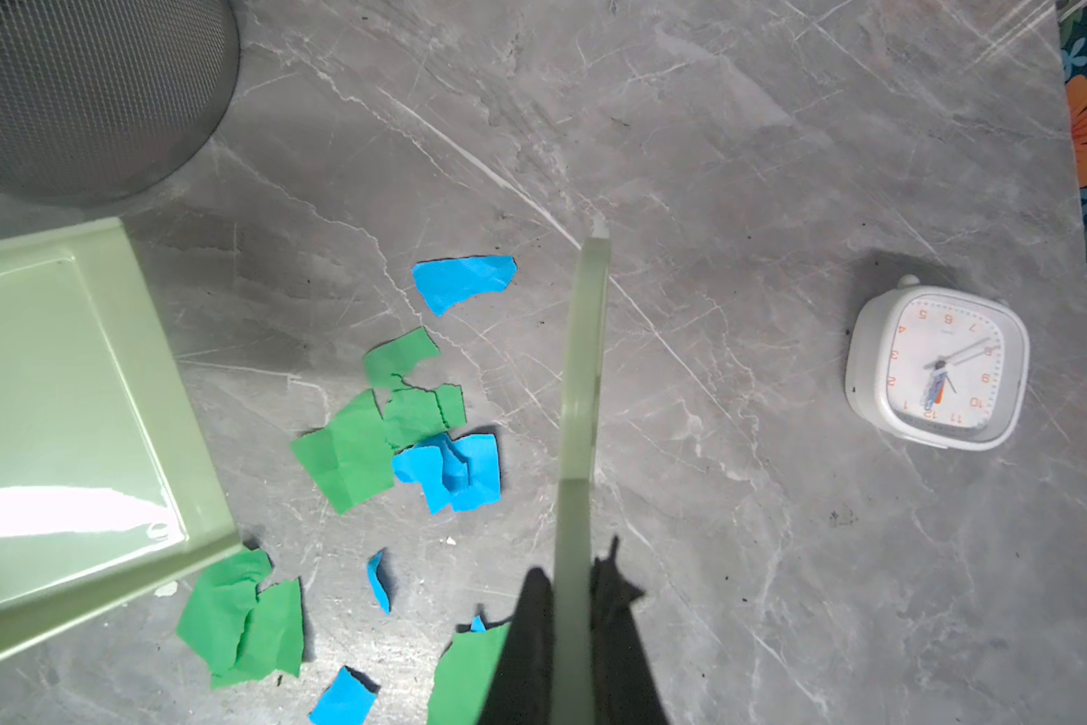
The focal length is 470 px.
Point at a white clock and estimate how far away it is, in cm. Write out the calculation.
Pixel: (938, 356)
Opposite edges: (914, 440), (961, 292)
Size in the image = √((961 − 914)² + (440 − 292)²) = 155 px
Actual size ≈ 9.3 cm
Distance = focal length × actual size ÷ size in the image = 470 × 9.3 ÷ 155 = 28.2 cm
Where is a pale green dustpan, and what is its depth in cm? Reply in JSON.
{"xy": [38, 494], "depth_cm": 16.6}
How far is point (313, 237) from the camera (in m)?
0.34
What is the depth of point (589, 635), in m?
0.07
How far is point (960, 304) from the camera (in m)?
0.30
